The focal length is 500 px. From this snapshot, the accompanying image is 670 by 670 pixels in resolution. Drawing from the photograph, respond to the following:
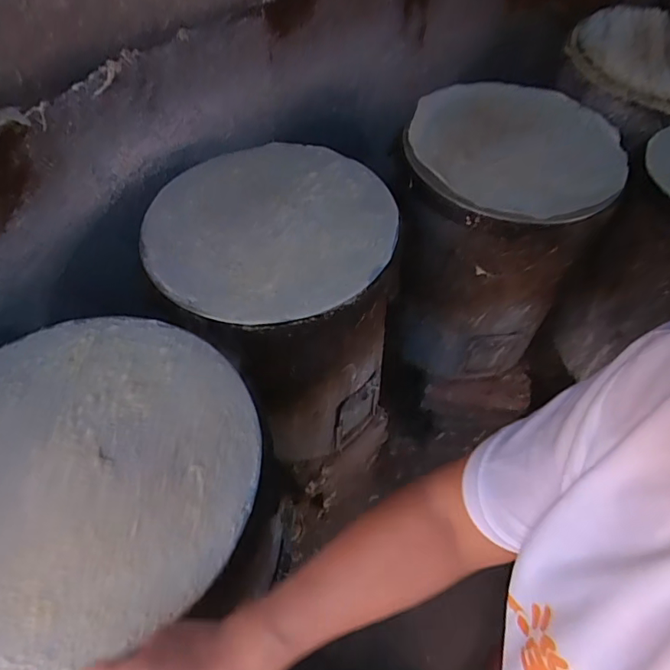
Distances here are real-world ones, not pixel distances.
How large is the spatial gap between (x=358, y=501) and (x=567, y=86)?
43.80 inches

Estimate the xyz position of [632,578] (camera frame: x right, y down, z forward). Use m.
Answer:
(0.137, 0.112, 0.233)

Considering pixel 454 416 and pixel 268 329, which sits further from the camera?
pixel 454 416

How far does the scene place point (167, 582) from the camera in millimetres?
457

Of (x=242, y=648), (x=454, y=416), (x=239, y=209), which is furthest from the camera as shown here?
(x=454, y=416)

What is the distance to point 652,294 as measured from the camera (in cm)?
92.6

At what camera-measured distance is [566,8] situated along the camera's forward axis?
1.11 metres

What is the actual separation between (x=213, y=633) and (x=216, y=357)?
0.30 metres

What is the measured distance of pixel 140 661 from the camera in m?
0.36

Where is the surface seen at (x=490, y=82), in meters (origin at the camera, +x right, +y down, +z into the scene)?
(0.304, -0.492, 0.985)

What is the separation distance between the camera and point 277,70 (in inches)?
41.30

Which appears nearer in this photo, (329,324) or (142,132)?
(329,324)

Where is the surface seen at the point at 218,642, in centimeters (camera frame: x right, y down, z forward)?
(-8.7, 23.0, 37.6)

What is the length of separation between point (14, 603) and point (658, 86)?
1.35m

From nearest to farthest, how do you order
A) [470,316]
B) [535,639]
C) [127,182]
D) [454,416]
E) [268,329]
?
[535,639]
[268,329]
[127,182]
[470,316]
[454,416]

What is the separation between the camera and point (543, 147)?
2.856 ft

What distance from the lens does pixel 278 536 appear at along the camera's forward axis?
2.416 feet

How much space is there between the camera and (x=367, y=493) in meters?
1.35

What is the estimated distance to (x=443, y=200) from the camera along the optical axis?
810 millimetres

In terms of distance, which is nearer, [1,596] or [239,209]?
[1,596]

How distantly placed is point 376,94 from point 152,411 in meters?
0.95

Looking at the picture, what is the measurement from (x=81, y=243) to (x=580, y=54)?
3.683 feet

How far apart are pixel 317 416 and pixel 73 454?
0.46 m
